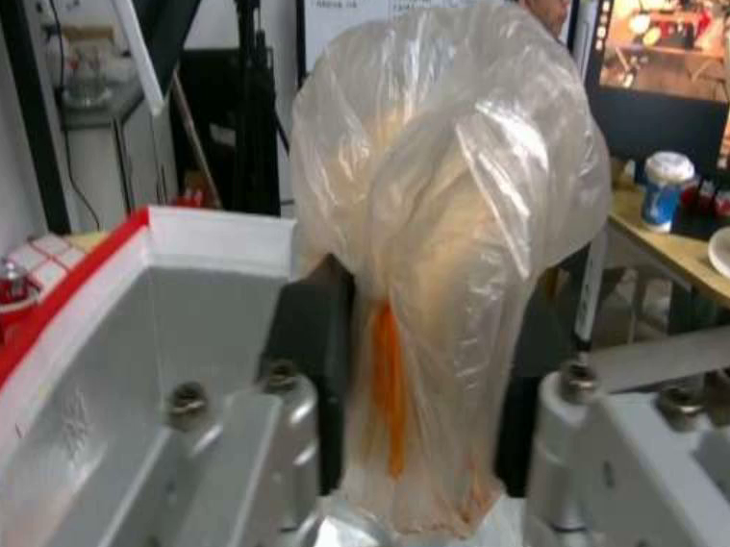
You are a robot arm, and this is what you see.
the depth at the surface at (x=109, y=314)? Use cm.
25.0 cm

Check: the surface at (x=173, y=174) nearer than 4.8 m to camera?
Yes

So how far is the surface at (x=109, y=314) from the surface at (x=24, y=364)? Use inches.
1.8 in

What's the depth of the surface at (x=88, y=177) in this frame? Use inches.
59.3 in

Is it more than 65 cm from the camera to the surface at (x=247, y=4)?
Yes

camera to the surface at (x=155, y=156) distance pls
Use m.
2.087 m

